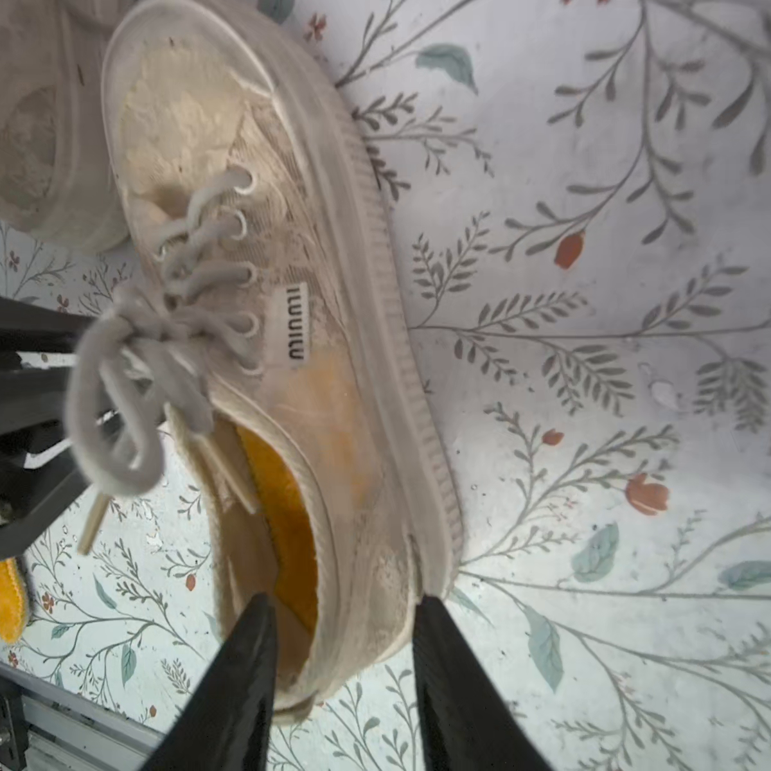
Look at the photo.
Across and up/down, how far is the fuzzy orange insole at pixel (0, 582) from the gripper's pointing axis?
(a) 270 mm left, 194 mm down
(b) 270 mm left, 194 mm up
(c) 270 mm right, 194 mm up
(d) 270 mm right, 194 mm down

a

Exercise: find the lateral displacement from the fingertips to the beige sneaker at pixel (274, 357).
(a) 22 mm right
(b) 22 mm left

b

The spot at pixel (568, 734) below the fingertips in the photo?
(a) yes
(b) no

a

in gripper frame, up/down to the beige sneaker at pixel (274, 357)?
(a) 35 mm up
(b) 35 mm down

a

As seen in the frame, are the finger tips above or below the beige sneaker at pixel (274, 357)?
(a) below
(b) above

a

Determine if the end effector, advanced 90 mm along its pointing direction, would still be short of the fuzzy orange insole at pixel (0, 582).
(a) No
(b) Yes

b

